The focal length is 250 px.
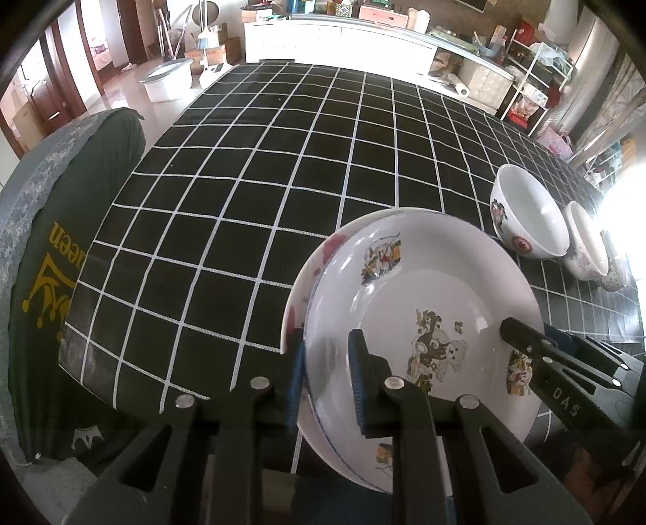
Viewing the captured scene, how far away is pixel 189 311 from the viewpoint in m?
0.16

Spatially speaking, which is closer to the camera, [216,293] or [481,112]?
[216,293]

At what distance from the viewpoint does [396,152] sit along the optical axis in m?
0.25

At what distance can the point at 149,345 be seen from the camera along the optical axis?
0.15m

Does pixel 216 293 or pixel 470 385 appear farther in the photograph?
pixel 216 293

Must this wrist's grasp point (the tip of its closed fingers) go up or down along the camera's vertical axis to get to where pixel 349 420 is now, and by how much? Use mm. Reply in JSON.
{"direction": "down", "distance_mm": 36}

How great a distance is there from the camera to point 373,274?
14.4 centimetres

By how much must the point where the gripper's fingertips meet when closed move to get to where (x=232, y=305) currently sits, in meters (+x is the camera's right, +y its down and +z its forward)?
(-0.068, -0.010, 0.037)

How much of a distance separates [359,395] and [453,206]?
224 mm

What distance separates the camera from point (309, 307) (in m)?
0.11

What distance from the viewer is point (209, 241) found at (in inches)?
7.32

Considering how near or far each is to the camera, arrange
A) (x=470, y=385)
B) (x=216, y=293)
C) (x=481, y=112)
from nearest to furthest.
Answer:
1. (x=470, y=385)
2. (x=216, y=293)
3. (x=481, y=112)

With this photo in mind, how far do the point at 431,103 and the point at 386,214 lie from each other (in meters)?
0.35

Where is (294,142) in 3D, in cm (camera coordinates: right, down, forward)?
(-3.5, -14.0, 24.2)

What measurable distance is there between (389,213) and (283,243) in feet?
0.29

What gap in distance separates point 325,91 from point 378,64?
1297mm

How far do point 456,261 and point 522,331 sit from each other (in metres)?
0.07

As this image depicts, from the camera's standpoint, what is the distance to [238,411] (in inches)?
2.46

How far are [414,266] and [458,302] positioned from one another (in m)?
0.04

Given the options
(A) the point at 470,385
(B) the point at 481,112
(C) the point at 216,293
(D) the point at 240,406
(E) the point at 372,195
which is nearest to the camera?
(D) the point at 240,406

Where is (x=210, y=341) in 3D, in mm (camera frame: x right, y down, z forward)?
(-82, 50, 155)

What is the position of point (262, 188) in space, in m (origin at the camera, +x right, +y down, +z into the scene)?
(-0.059, -0.076, 0.212)

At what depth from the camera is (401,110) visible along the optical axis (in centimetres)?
30.1

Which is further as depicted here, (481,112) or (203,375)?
(481,112)

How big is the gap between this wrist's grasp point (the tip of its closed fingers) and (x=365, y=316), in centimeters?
2.5

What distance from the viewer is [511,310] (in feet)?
0.48

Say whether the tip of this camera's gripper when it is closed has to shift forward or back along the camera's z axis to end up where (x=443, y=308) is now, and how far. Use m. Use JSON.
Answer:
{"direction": "forward", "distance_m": 0.022}
